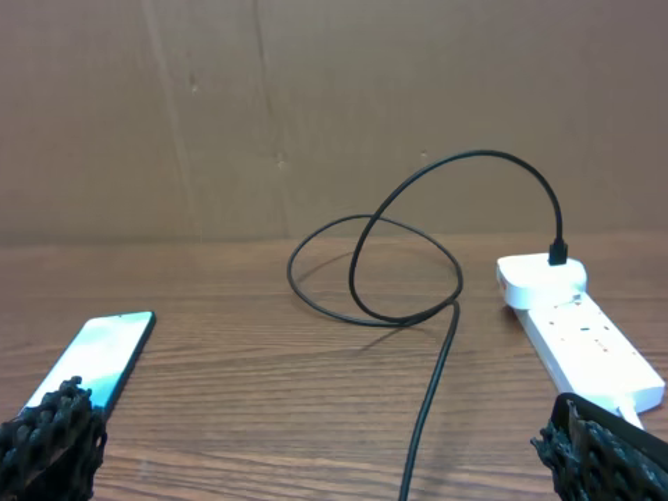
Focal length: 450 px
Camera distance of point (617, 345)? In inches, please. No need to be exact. 14 in
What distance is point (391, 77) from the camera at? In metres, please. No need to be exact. 0.54 m
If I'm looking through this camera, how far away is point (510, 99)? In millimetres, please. 532 mm
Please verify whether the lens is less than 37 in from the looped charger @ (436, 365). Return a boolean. True
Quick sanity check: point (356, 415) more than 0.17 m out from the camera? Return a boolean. True
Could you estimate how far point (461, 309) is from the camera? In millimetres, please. 448 mm
